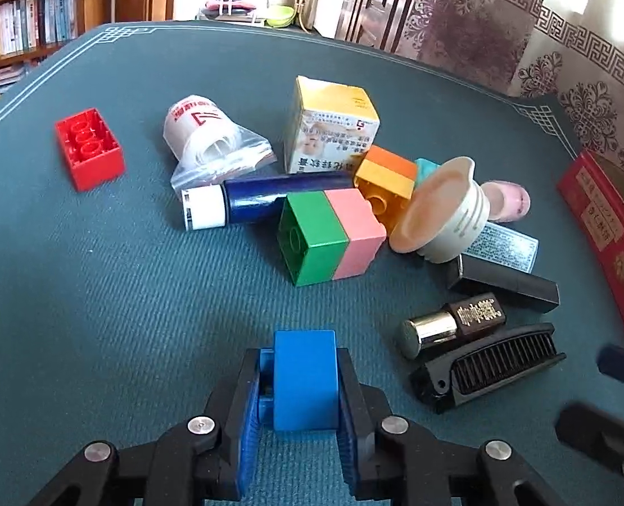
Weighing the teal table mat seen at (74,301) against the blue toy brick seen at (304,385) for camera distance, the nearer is the blue toy brick.
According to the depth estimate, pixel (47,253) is 139 millimetres from the camera.
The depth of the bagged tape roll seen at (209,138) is 170 millimetres.
